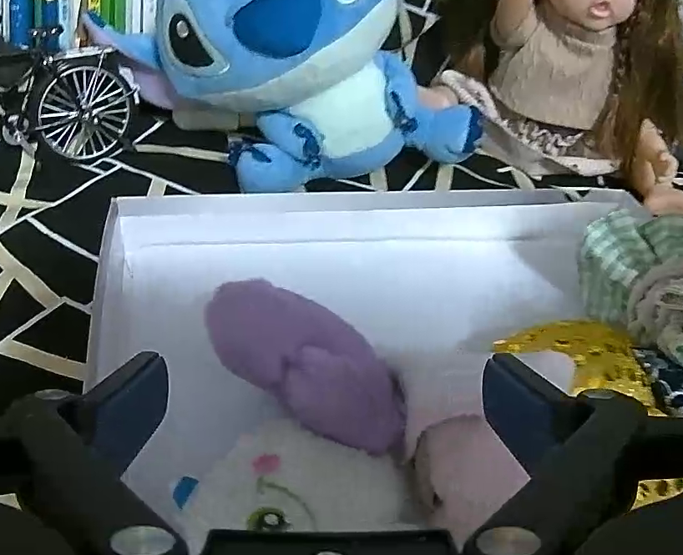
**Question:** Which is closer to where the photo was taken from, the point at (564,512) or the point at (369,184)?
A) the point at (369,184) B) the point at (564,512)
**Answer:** B) the point at (564,512)

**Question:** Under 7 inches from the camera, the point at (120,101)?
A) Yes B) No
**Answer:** B) No

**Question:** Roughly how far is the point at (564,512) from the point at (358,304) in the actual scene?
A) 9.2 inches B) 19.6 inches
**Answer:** A) 9.2 inches

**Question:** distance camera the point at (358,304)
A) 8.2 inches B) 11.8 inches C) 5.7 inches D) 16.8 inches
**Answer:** B) 11.8 inches

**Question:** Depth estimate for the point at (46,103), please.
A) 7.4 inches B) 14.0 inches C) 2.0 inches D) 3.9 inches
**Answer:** B) 14.0 inches

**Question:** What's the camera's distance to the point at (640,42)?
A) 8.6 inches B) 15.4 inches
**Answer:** B) 15.4 inches

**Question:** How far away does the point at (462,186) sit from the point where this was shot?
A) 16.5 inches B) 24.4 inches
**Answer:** A) 16.5 inches

